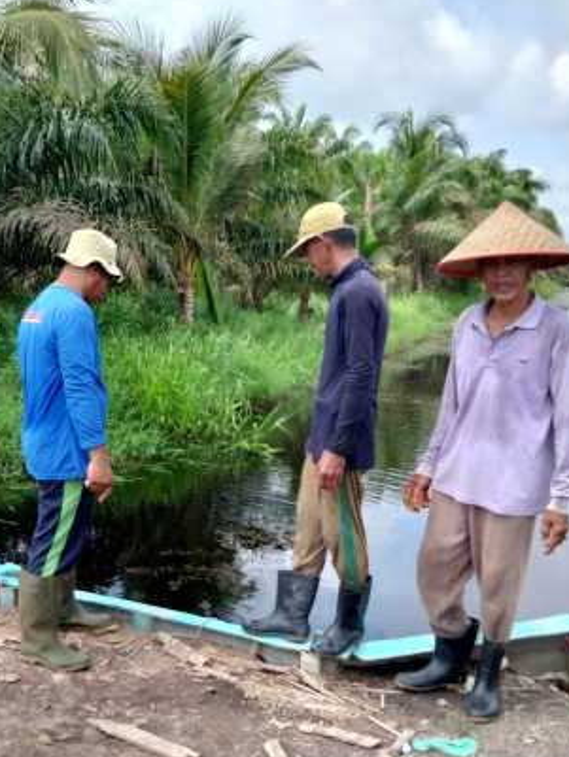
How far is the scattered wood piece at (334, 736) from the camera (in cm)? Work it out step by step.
Endpoints: (298, 723), (381, 746)
Physical span ≈ 32.9 cm
Apparent span = √((381 − 298)² + (746 − 723)²) = 86 px
Focal length ≈ 860 px
Distance = focal length × physical span / apparent span = 860 × 32.9 / 86 = 329.0 cm
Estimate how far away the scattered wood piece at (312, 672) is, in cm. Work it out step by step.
Endpoints: (307, 652), (314, 689)
Physical span ≈ 17.0 cm
Apparent span = √((314 − 307)² + (689 − 652)²) = 38 px
Distance = focal length × physical span / apparent span = 860 × 17.0 / 38 = 384.7 cm
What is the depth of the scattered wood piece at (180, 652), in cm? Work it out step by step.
Endpoints: (156, 635), (210, 667)
Physical span ≈ 29.5 cm
Apparent span = √((210 − 156)² + (667 − 635)²) = 63 px
Distance = focal length × physical span / apparent span = 860 × 29.5 / 63 = 402.7 cm
